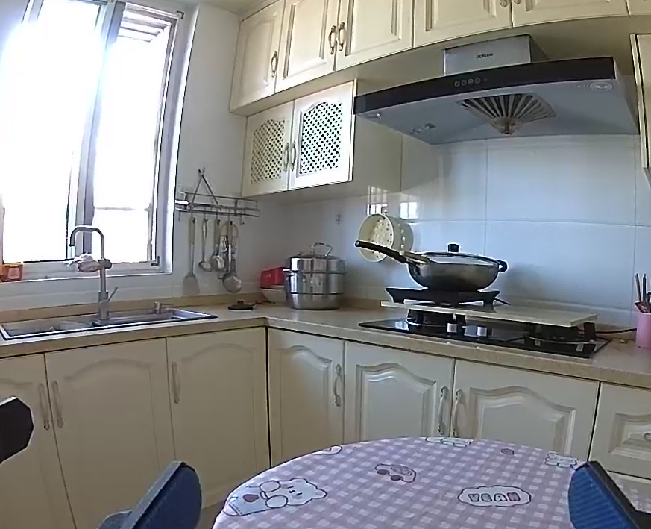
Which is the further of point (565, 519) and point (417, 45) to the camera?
point (417, 45)

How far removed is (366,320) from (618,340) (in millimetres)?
894

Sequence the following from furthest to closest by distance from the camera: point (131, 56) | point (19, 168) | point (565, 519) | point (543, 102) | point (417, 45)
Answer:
point (131, 56), point (19, 168), point (417, 45), point (543, 102), point (565, 519)

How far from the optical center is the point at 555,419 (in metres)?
0.981

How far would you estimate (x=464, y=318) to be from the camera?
1.409 meters

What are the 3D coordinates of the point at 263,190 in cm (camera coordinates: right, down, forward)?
(-30.7, -36.7, 224.6)

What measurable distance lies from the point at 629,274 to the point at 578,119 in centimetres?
56.0

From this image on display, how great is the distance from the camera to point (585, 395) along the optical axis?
932mm

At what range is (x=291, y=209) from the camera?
2.540 m

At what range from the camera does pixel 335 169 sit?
189.4cm

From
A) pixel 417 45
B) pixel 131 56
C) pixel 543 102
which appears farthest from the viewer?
pixel 131 56

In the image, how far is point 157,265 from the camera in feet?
7.011

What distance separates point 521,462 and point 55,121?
217.1 centimetres

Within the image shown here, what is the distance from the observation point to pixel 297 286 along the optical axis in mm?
2058

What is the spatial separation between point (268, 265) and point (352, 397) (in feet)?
3.769

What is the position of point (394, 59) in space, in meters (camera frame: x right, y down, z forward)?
(0.234, -0.780, 1.603)

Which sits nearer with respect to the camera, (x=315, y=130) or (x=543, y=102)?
(x=543, y=102)

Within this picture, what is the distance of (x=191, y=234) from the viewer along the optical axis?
7.082 feet

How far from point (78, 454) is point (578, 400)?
1.437 meters

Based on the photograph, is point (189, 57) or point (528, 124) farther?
point (189, 57)

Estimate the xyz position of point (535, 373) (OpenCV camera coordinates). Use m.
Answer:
(0.516, 0.260, 1.029)

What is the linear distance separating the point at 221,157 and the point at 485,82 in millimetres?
1429

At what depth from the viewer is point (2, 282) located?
1515 mm
